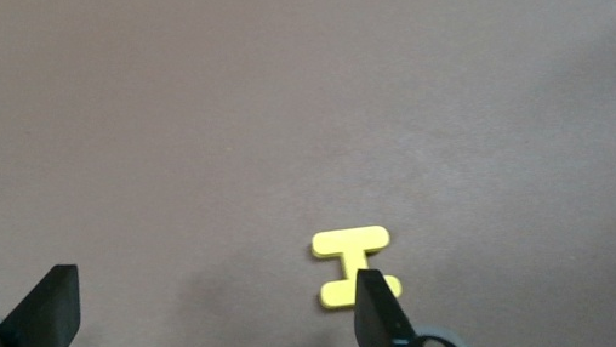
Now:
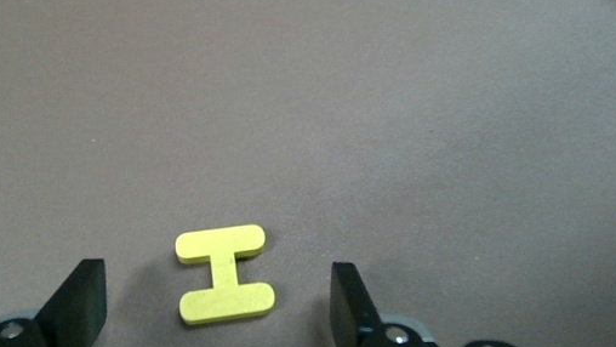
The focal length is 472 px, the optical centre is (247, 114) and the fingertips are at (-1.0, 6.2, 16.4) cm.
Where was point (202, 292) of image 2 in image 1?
[339, 283]
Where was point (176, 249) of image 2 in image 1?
[313, 246]
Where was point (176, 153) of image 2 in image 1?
[301, 161]
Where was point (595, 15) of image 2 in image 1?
out of view
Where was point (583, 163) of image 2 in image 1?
out of view
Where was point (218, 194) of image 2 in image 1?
[342, 197]
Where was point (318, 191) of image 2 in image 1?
[428, 195]
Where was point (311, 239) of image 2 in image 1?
[424, 238]
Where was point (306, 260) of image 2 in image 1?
[421, 255]
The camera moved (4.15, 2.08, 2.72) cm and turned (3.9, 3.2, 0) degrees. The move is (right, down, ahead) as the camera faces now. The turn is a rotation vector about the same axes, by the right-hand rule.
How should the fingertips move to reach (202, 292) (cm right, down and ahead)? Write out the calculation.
In image 1: (339, 283)
Lens distortion: small
With the camera's turn undone = (339, 283) rotated by (-3.9, -3.2, 0) degrees = (314, 318)
Shift in x = 314 - 202 = 112 px
Pixels from centre = 314 - 247 = 67 px
Depth = (focal length × move right - pixels from centre × move ahead) / shift = (472 × 4.15 - 67 × 2.72) / 112 = (1958.8 - 182.24) / 112 = 1776.56 / 112 = 15.9 cm
Right of the camera = (x - centre x) × depth / focal length = (202 - 247) × 15.9 / 472 = -1.5 cm
Down from the camera = (y - centre y) × depth / focal length = (292 - 114) × 15.9 / 472 = 6.0 cm
From the fingertips = (right, down, depth) - fingertips = (-1.5, 6.0, 15.9) - (-1.0, 6.2, 16.4) = (-0.5, -0.2, -0.5) cm
Between the fingers? yes
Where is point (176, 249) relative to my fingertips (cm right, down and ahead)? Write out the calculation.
In image 1: (313, 246)
Lens distortion: small
With the camera's turn undone = (313, 246) rotated by (-3.9, -3.2, 0) degrees = (287, 280)
Shift in x = 287 - 176 = 111 px
Pixels from centre = 287 - 247 = 40 px
Depth = (focal length × move right - pixels from centre × move ahead) / shift = (472 × 4.15 - 40 × 2.72) / 111 = (1958.8 - 108.8) / 111 = 1850 / 111 = 16.7 cm
Right of the camera = (x - centre x) × depth / focal length = (176 - 247) × 16.7 / 472 = -2.5 cm
Down from the camera = (y - centre y) × depth / focal length = (249 - 114) × 16.7 / 472 = 4.8 cm
From the fingertips = (right, down, depth) - fingertips = (-2.5, 4.8, 16.7) - (-1.0, 6.2, 16.4) = (-1.5, -1.4, 0.3) cm
Between the fingers? maybe
